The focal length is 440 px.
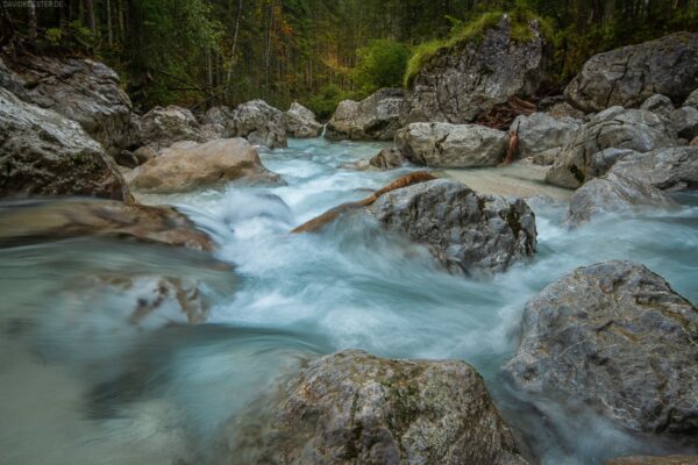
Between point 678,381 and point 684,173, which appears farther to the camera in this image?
point 684,173

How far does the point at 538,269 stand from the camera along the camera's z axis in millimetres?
4848

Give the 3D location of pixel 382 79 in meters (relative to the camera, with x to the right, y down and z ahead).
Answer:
(1.65, -7.62, 21.67)

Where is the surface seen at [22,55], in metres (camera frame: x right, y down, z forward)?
(-6.72, -3.65, 8.97)

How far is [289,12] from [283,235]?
35.7 metres

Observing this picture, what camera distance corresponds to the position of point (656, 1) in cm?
1514

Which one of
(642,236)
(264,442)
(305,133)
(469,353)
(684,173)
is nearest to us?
(264,442)

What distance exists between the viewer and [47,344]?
2619 millimetres

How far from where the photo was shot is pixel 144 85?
16062 mm

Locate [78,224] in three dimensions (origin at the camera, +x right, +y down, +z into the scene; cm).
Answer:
(-269, -8, 432)

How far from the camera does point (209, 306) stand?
3.63 meters

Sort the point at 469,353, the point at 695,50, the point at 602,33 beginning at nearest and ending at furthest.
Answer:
the point at 469,353 < the point at 695,50 < the point at 602,33

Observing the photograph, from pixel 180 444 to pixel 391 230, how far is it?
3.22 metres

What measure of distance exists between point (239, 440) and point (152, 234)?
3221 millimetres

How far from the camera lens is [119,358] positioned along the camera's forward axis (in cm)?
277

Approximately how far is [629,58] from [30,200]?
14691 mm

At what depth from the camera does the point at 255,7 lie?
27922 millimetres

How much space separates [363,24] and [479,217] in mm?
42819

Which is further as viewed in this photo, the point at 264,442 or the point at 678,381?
the point at 678,381

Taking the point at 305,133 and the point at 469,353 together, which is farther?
the point at 305,133

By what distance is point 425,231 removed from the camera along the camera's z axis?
473 cm

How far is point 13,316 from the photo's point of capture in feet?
8.94

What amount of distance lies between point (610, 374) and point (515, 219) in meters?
2.86
